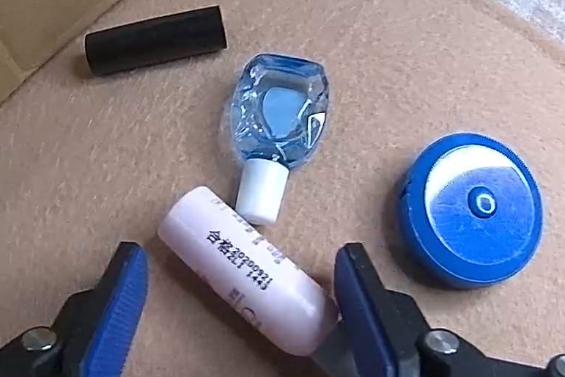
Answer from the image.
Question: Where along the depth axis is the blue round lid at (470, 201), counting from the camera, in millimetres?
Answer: 123 mm

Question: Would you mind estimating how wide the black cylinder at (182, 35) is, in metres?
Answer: 0.016 m

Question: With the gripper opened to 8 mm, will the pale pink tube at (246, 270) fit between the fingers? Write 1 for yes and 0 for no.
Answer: 0

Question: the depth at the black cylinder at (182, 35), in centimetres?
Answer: 15.9 cm

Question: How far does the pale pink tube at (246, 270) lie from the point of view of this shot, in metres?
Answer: 0.113 m

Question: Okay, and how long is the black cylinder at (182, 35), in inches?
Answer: 2.0 in

